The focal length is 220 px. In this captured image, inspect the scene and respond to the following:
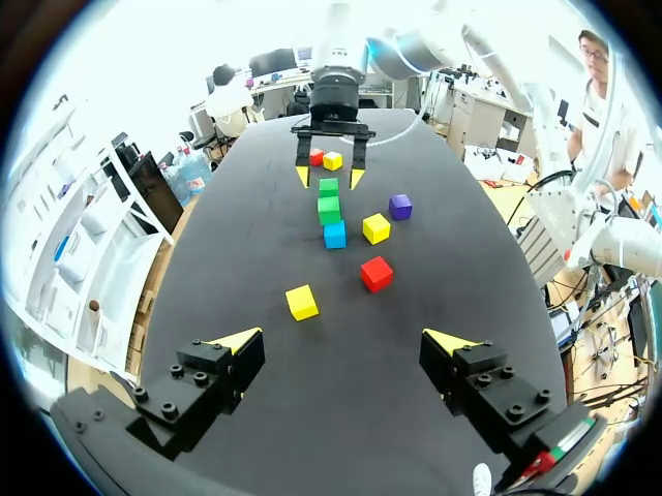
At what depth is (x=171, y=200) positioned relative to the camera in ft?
4.766

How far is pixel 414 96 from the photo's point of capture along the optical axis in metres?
2.254

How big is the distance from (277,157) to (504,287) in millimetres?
585

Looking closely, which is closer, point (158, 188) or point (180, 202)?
point (158, 188)

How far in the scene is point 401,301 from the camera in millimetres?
275

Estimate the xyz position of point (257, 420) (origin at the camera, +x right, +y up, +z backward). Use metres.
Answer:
(-0.100, -0.198, -0.187)

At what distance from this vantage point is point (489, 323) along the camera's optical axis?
0.240 meters

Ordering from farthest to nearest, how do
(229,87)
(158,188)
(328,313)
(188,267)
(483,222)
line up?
(229,87)
(158,188)
(483,222)
(188,267)
(328,313)

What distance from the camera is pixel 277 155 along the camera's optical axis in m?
0.534

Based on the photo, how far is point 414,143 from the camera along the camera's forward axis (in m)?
0.540

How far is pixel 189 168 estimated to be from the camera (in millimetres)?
1597

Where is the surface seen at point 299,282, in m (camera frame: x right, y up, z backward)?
(-0.059, -0.042, -0.301)

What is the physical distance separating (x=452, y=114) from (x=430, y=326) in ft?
7.596

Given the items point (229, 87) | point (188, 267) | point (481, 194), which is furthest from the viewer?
point (229, 87)

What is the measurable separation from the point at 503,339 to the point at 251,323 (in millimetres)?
348

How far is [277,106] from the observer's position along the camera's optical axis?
2382 mm

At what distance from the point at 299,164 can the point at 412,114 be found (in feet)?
2.158

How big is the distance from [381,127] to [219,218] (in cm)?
54.8

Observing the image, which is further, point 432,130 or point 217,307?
point 432,130

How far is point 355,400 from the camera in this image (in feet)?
0.668

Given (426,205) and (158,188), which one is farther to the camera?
(158,188)

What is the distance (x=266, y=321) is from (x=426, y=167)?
18.16 inches

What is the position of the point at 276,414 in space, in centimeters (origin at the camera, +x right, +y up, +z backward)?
(-7.5, -18.8, -19.3)
